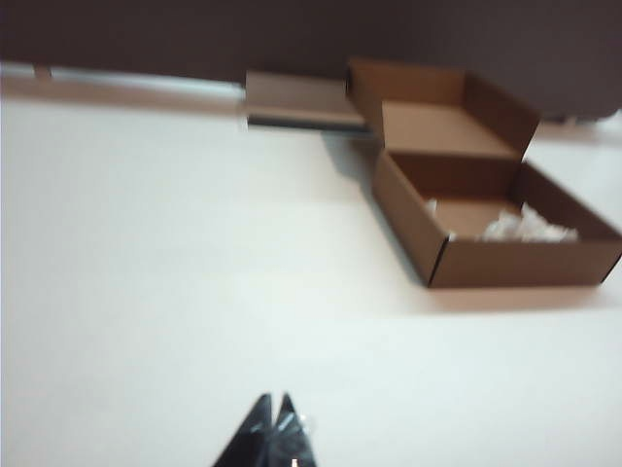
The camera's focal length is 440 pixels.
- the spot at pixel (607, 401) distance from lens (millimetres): 341
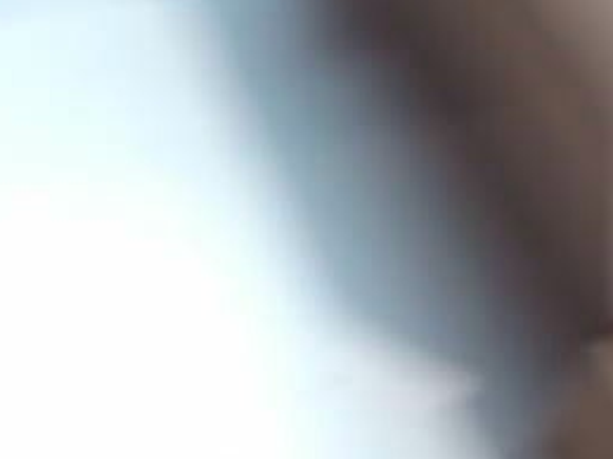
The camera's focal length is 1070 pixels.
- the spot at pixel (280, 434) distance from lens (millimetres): 256
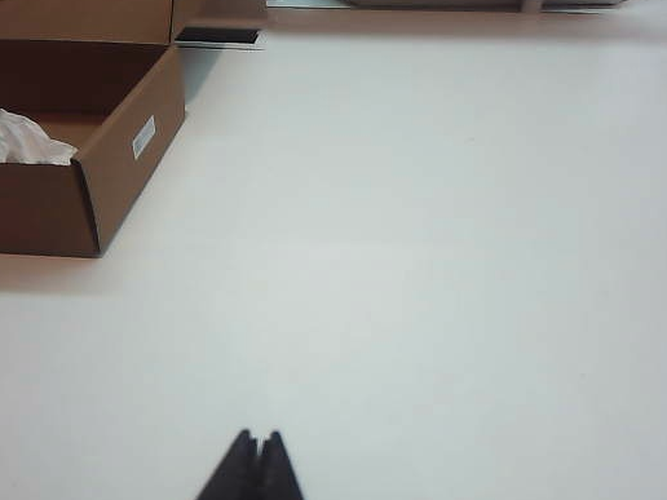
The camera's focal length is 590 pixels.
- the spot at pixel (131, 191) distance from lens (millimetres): 367
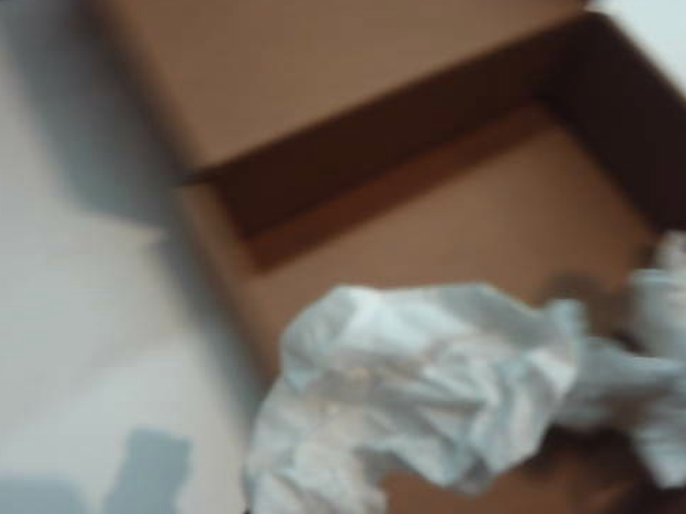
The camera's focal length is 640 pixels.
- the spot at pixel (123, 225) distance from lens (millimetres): 274
